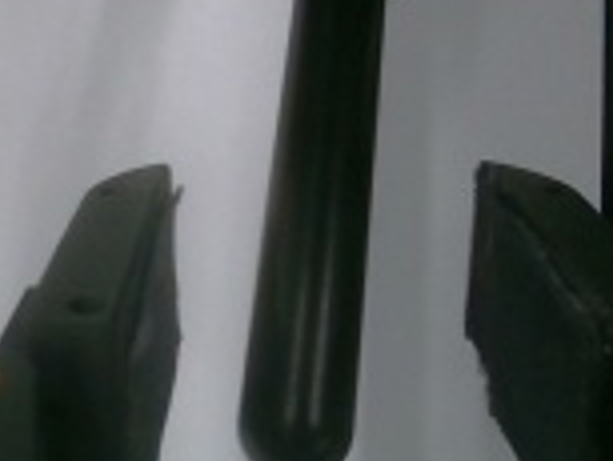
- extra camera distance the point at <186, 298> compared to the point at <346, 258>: 0.08 m
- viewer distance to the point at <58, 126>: 0.18 m
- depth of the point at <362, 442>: 0.17 m
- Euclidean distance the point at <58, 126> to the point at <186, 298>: 0.05 m
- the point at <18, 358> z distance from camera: 0.07 m
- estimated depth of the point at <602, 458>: 0.08 m
